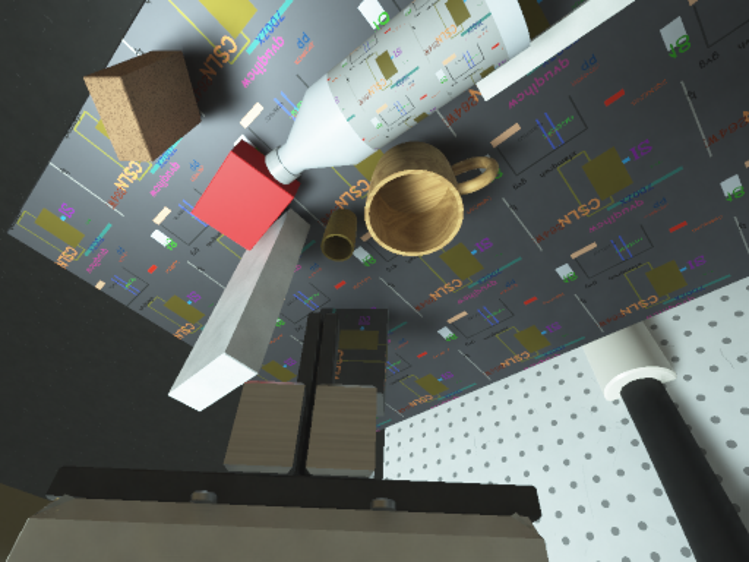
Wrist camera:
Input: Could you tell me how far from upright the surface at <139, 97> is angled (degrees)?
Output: 0 deg
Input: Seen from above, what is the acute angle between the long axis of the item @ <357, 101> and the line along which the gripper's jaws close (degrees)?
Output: 38 deg
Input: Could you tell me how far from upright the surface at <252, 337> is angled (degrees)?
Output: 0 deg
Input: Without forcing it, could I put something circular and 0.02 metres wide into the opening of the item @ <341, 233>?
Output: yes
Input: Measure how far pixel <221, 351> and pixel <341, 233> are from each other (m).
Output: 0.16 metres
